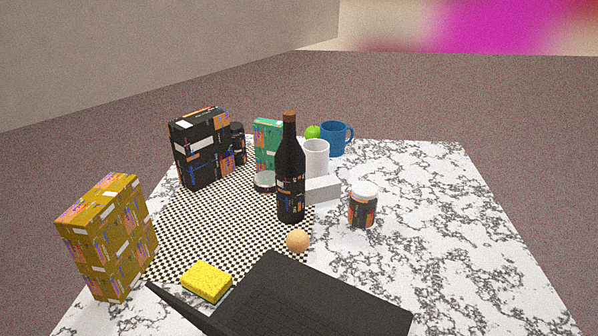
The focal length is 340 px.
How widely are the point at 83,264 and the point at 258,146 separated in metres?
0.545

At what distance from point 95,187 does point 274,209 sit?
438 mm

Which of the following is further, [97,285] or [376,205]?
[376,205]

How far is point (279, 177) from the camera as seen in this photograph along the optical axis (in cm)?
81.5

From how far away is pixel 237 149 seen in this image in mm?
1076

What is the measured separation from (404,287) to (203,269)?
435mm

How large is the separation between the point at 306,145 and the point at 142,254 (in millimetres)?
545

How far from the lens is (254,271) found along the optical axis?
2.447 feet

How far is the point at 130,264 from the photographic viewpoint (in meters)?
0.706

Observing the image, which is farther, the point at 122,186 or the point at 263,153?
the point at 263,153

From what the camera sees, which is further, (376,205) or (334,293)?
(376,205)

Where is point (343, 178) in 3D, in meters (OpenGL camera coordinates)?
(0.140, -0.033, -1.068)

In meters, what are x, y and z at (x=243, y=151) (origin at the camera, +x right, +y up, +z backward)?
(-0.178, 0.055, -1.094)

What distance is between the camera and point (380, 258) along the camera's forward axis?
31.35 inches

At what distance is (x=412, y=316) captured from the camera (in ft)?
2.156

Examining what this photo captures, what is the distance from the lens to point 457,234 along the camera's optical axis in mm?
862

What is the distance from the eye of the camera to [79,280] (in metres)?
1.620
